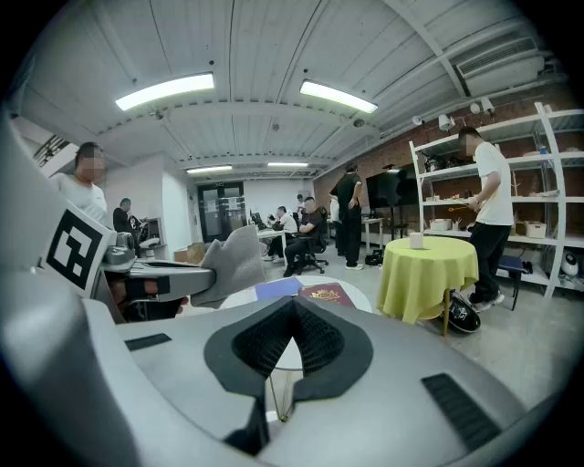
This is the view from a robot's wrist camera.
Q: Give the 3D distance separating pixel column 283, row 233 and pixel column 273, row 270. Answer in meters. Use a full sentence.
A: A string stretched from pixel column 283, row 233 to pixel column 273, row 270 would measure 0.77 m.
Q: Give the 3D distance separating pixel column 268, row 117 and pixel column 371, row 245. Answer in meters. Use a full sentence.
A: A string stretched from pixel column 268, row 117 to pixel column 371, row 245 would measure 3.66 m.
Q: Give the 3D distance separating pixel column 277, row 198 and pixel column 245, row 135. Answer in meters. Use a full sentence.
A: A string stretched from pixel column 277, row 198 to pixel column 245, row 135 would measure 2.93 m.
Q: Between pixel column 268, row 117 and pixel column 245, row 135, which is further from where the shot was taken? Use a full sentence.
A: Of pixel column 245, row 135 and pixel column 268, row 117, the one with the larger depth is pixel column 245, row 135.
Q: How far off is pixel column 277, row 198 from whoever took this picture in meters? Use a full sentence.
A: Seen from the camera, pixel column 277, row 198 lies at a depth of 5.43 m.
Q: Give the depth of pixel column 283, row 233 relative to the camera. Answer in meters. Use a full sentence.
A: Looking through the camera, pixel column 283, row 233 is about 2.27 m away.
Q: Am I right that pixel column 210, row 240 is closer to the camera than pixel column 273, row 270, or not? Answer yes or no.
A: No
